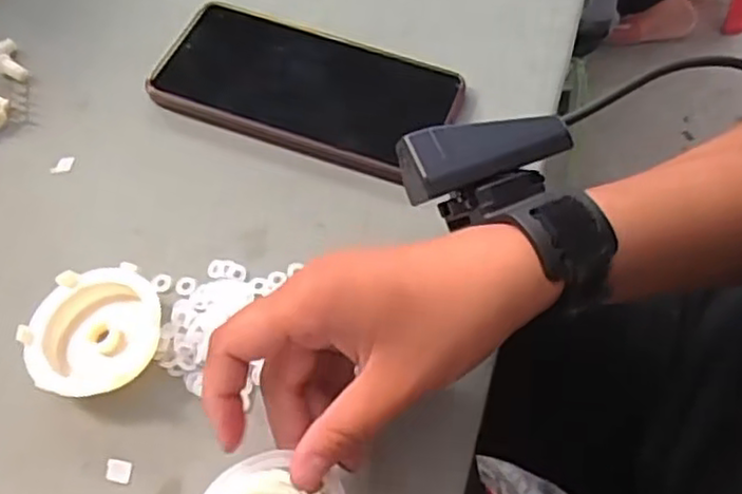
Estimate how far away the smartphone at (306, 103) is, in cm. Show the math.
Edges: (181, 34), (454, 120)
True span across the line of sight ≈ 16.3 cm
Span in pixels = √((454 − 181)² + (120 − 34)²) = 286 px
Focal length ≈ 720 px
Distance = focal length × true span / span in pixels = 720 × 16.3 / 286 = 41.0 cm
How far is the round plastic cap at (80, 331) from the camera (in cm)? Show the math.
Edges: (16, 332), (161, 332)
True span across the line of sight ≈ 6.5 cm
Span in pixels = 161 − 16 = 145 px
Distance = focal length × true span / span in pixels = 720 × 6.5 / 145 = 32.3 cm
